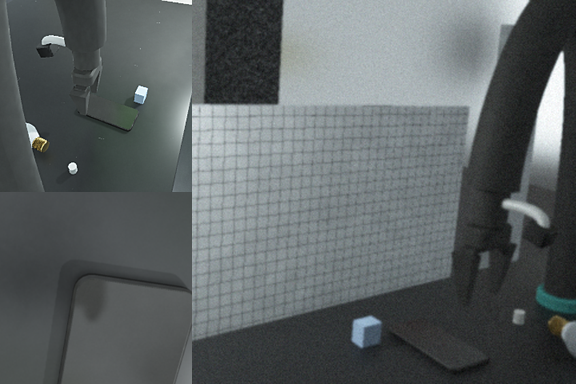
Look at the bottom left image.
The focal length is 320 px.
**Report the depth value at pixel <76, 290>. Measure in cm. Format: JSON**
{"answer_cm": 17}

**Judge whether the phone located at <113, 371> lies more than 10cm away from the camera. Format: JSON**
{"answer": true}

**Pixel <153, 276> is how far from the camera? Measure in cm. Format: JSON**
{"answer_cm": 19}

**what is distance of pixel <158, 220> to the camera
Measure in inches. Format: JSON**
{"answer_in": 7}

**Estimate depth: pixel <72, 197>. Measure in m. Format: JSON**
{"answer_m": 0.17}

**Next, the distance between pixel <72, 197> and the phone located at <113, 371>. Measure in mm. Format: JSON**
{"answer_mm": 101}

